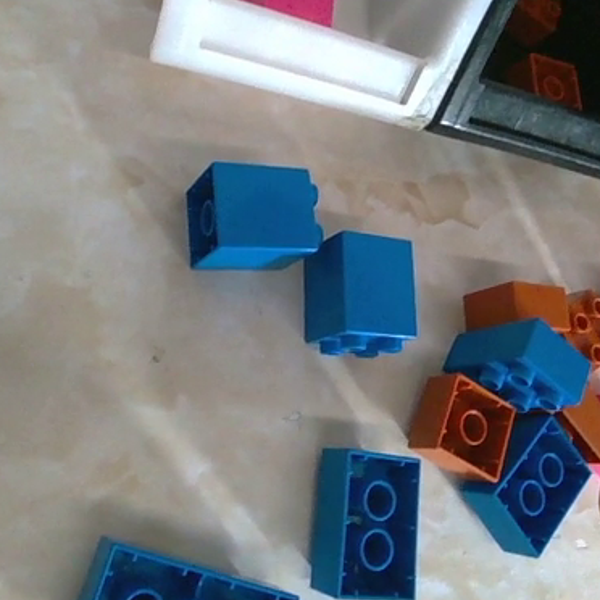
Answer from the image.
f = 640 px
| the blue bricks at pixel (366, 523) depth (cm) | 22 |
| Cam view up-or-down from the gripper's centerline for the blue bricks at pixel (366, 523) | down |
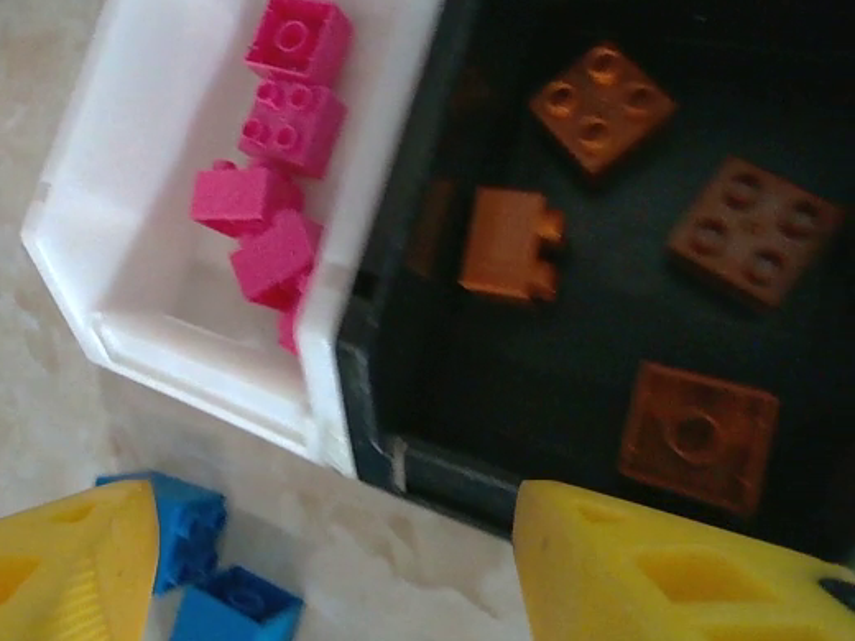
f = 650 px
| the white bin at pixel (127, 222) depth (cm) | 24 |
